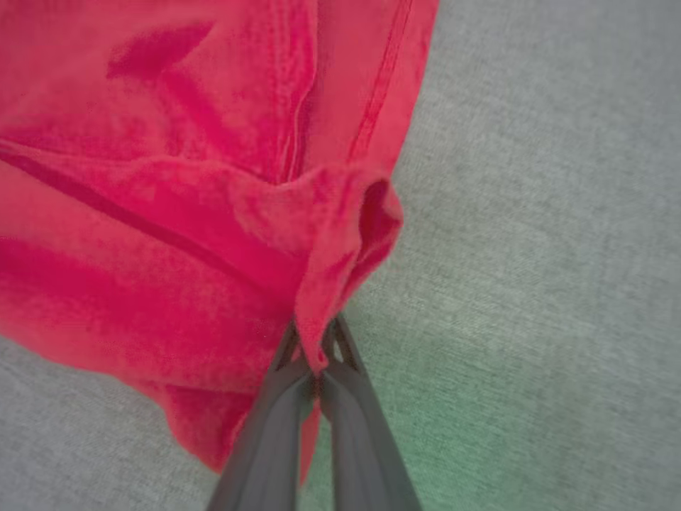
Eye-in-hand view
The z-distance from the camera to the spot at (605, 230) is five inches.
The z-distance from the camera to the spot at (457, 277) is five inches.
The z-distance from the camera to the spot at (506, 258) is five inches.
